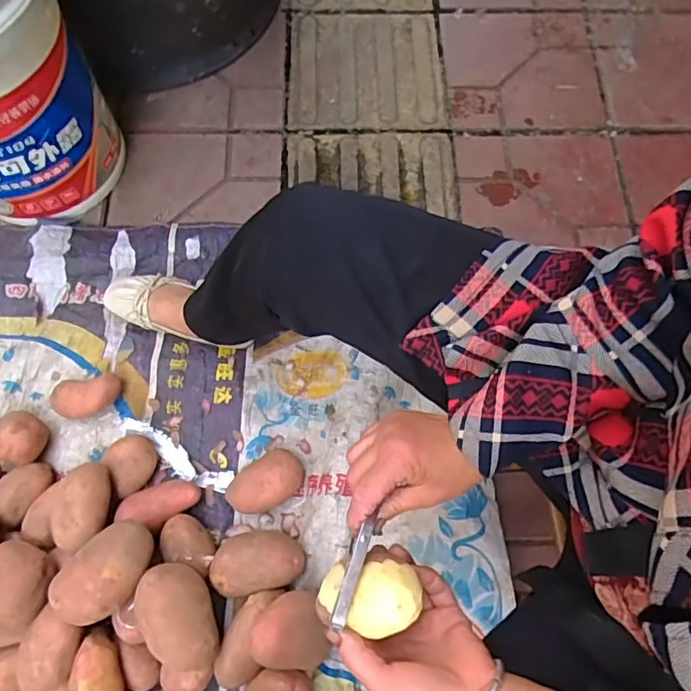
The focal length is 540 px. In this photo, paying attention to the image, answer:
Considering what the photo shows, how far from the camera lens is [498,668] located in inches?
15.06

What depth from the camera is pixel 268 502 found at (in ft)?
2.455

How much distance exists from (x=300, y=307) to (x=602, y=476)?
27.8 centimetres

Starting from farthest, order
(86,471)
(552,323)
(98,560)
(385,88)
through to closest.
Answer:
1. (385,88)
2. (86,471)
3. (98,560)
4. (552,323)

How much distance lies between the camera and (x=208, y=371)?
836 mm

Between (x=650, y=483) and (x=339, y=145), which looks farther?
(x=339, y=145)

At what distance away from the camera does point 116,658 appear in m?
0.654

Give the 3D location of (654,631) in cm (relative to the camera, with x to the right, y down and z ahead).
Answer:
(14.9, 13.8, 26.0)

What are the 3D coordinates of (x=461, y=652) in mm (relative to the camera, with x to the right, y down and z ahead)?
(84, 222, 392)

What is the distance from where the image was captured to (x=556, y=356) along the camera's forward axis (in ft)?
1.320

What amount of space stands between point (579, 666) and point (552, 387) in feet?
0.670

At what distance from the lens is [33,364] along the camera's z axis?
0.816 meters

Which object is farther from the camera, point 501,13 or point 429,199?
point 501,13

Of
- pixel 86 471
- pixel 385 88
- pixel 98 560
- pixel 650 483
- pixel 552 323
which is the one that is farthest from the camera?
pixel 385 88

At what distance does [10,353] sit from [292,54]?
74.2cm

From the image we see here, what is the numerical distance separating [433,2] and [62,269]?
2.947 feet

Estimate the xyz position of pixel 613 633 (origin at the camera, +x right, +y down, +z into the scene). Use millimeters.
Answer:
(195, 210, 395)

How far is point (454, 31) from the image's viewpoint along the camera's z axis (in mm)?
1089

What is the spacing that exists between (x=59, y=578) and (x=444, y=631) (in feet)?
1.530

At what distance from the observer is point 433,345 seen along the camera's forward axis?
45.4cm

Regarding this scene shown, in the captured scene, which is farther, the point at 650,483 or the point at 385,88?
the point at 385,88

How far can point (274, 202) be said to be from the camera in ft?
1.530

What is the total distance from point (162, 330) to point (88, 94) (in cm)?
37.0
